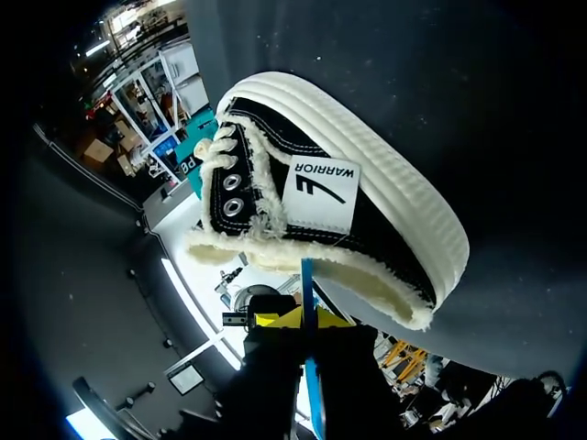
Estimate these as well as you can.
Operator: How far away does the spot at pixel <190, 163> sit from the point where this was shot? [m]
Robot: about 0.404 metres
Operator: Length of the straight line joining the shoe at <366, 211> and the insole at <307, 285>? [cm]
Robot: about 4.6 centimetres
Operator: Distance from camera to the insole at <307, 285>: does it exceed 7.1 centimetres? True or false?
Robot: true
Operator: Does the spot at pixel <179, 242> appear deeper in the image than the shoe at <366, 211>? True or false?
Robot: true
